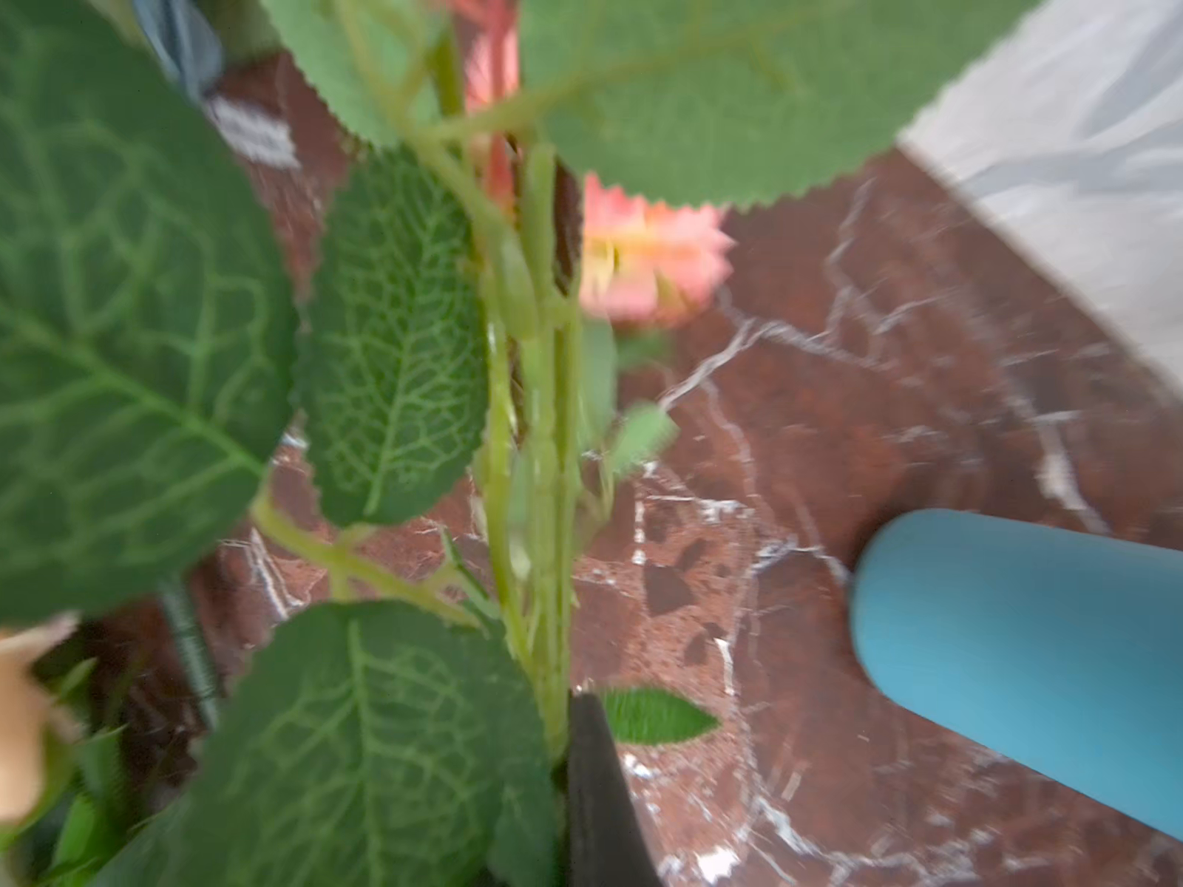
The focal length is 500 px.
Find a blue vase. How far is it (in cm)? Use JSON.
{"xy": [1078, 648], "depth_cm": 17.3}
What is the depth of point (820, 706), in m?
0.261
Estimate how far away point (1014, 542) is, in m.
0.210
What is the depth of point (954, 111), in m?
0.275
